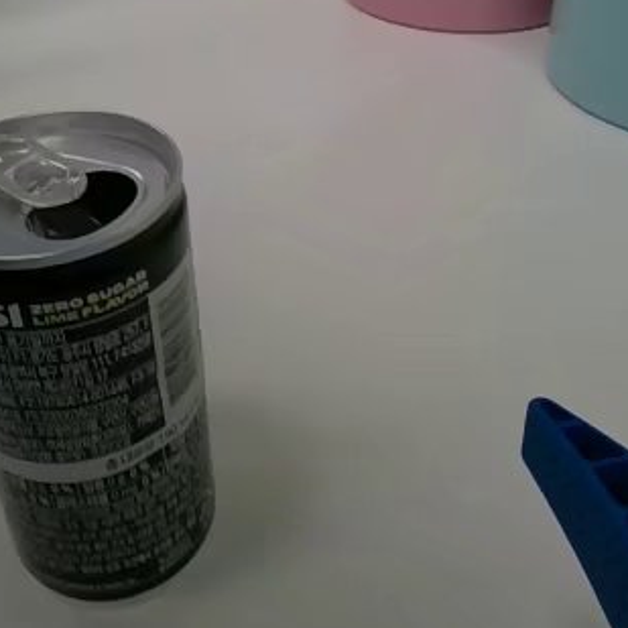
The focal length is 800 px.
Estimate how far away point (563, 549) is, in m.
0.192
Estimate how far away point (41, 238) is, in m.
0.136
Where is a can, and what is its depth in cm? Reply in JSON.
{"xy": [64, 287], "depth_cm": 13.2}
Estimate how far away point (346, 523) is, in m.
0.201
